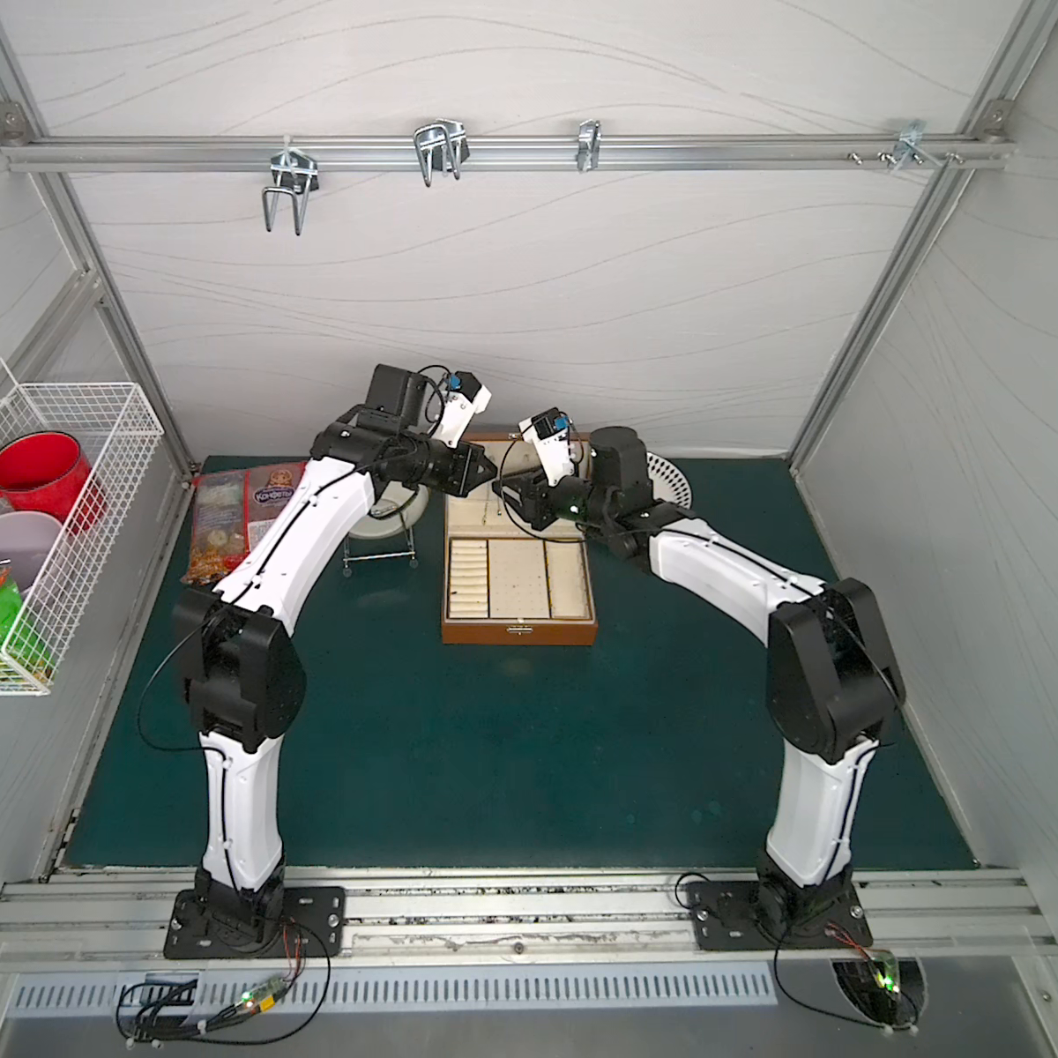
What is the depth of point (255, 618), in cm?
51.9
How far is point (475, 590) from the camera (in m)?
0.981
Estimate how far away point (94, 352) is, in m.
0.984
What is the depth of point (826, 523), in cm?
121.0
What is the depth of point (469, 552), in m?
1.031
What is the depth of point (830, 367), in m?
1.121
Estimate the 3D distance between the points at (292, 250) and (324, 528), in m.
0.554
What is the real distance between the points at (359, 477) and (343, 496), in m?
0.026
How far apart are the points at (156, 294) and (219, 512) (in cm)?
35.4
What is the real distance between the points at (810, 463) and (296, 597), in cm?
107.9
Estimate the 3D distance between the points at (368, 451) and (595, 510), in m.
0.299
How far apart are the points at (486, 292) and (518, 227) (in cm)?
11.3
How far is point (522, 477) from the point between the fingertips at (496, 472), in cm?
4.7
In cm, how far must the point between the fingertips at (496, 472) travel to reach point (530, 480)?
5.9
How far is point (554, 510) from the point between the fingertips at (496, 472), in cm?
9.6
